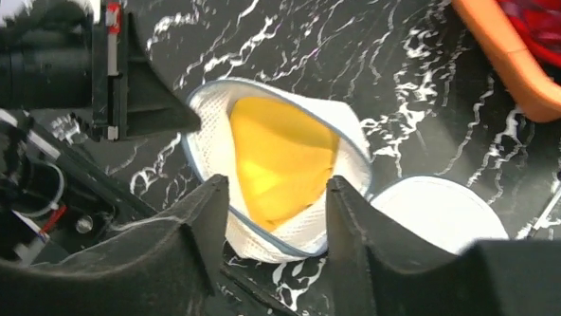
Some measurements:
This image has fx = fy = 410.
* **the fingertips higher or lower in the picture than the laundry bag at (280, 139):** lower
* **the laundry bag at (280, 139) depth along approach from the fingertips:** 15.5 centimeters
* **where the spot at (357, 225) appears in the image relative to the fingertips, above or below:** below
